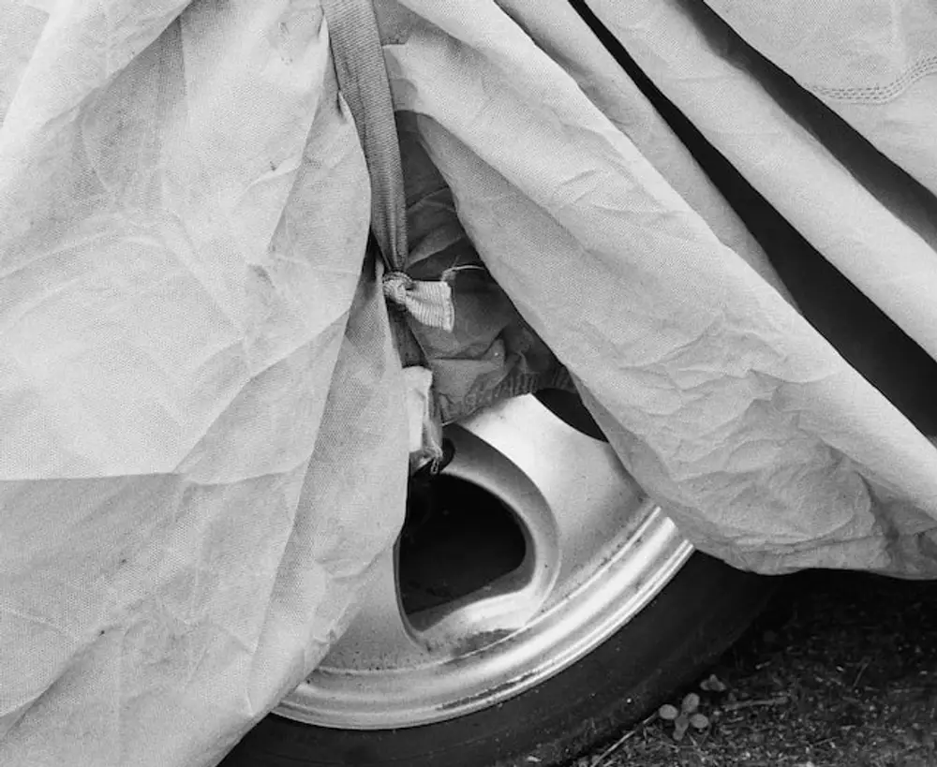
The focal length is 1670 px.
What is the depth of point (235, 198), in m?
0.705
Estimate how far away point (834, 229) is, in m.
0.736
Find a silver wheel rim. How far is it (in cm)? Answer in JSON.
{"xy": [516, 610], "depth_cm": 93.8}
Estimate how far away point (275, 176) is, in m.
0.710
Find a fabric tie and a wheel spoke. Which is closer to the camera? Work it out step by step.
Fabric tie: pixel (422, 299), depth ~ 78.2 cm
Wheel spoke: pixel (564, 479), depth ~ 92.3 cm
Compare the depths: 78.2 < 92.3
Closer to the camera: fabric tie
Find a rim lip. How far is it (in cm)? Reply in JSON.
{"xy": [507, 652], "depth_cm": 92.3}
